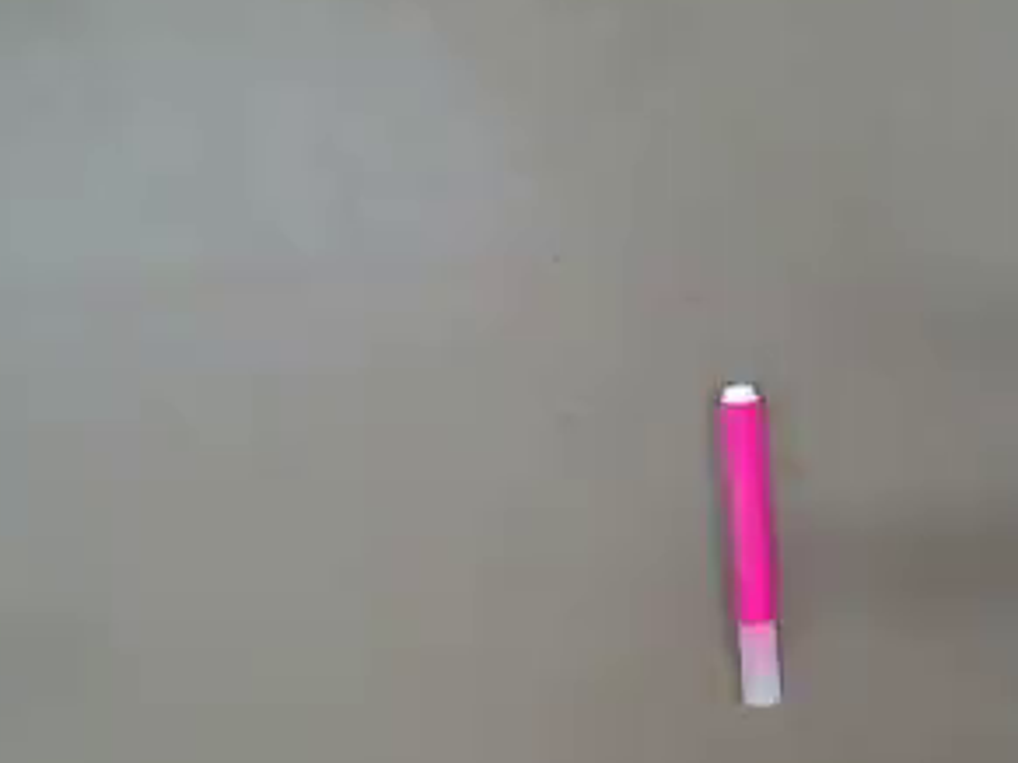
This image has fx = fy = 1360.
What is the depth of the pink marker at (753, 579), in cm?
56.7
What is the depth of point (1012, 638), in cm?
56.8
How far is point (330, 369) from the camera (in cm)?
55.2
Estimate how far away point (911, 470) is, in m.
0.56
